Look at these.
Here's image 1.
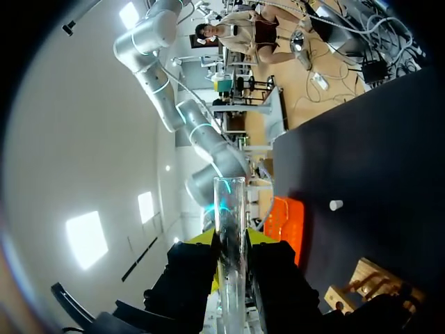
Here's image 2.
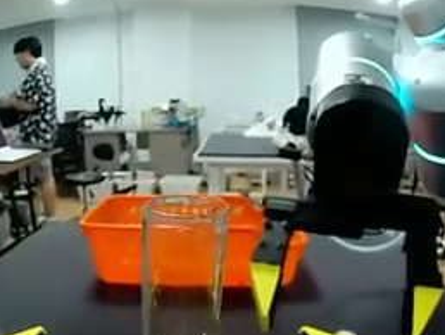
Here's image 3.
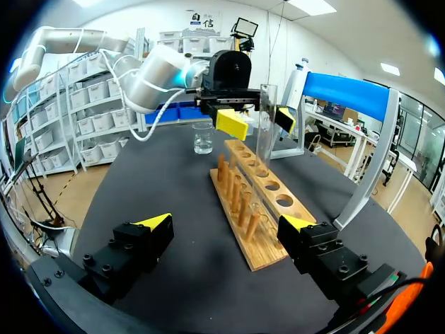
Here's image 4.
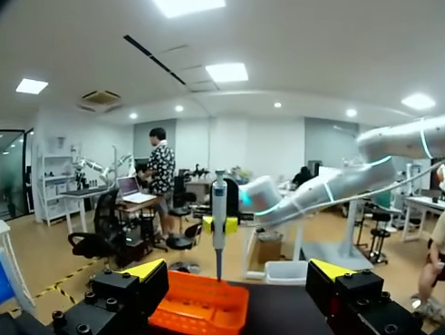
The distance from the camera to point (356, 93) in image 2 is 0.23 metres.
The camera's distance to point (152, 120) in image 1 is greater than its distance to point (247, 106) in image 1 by 1.04 metres.
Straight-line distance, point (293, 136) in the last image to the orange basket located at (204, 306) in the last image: 5.08 metres.
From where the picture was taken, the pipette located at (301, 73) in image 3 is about 0.27 metres away.
